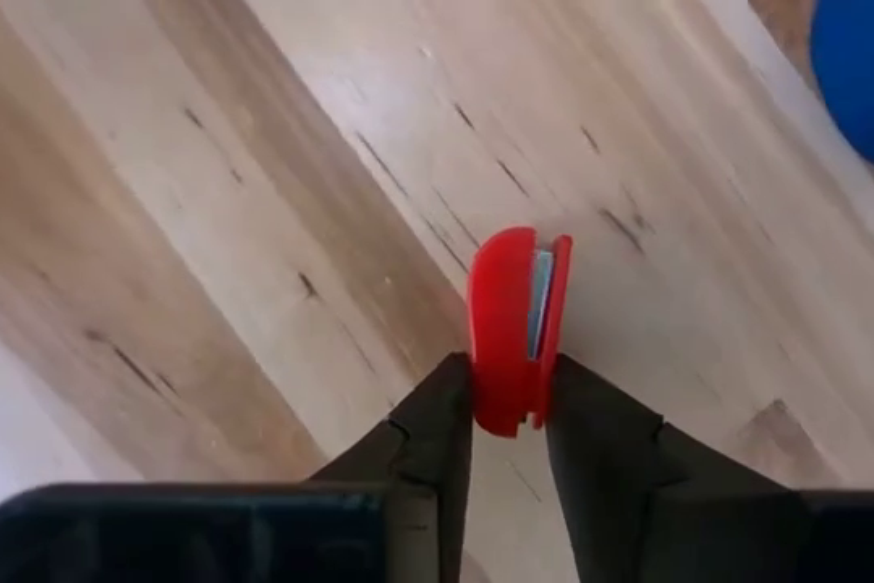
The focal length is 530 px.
### What's the camera's distance to the small red stapler in centimetres? Tell me briefly.
Estimated at 10.0 centimeters.

### Next: overall length of the small red stapler. I need it in centimetres. Tell me briefly.
close to 4.1 centimeters

### Check whether the width of the small red stapler is under 3 centimeters. (yes/no)
Yes

